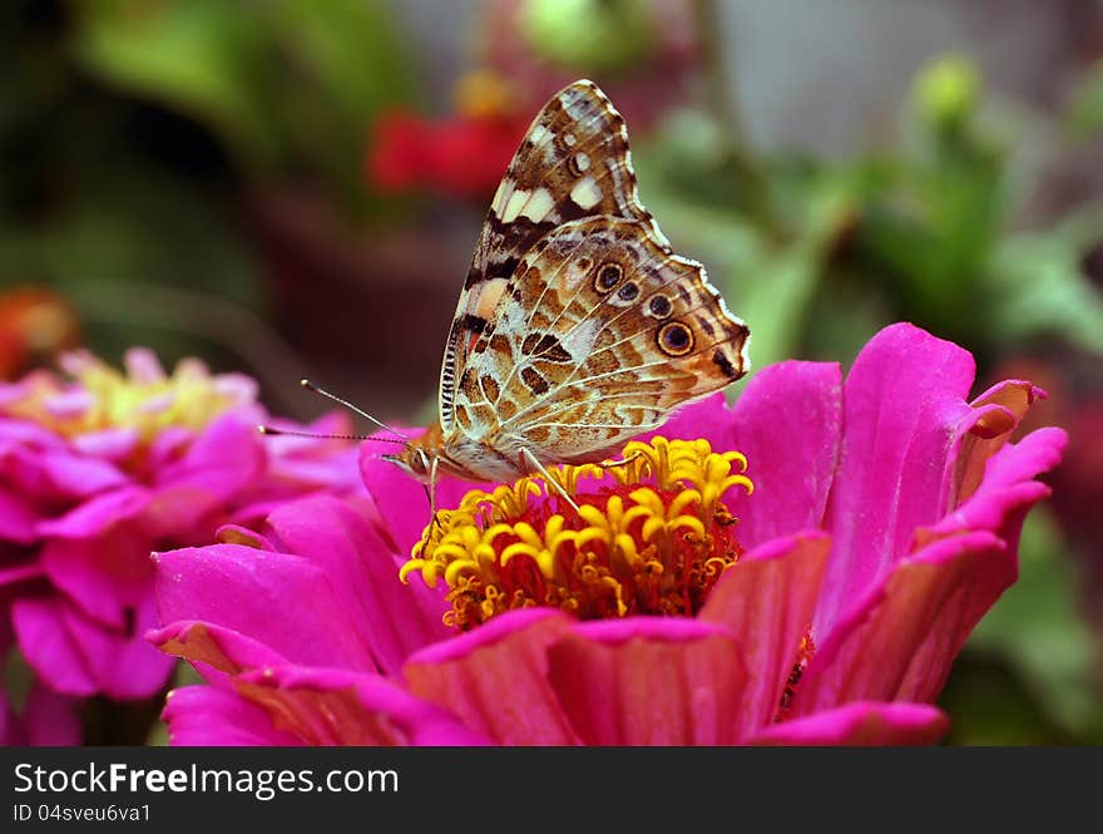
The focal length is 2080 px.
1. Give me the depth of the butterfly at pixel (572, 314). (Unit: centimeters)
17.7 cm or so.
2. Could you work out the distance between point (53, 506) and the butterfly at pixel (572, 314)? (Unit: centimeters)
approx 5.4 cm
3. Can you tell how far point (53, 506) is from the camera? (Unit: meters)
Its depth is about 0.194 m.
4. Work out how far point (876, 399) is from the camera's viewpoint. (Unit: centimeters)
Roughly 16.7 cm.
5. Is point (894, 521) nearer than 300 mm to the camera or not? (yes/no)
Yes.
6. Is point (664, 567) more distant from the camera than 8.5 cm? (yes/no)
Yes.
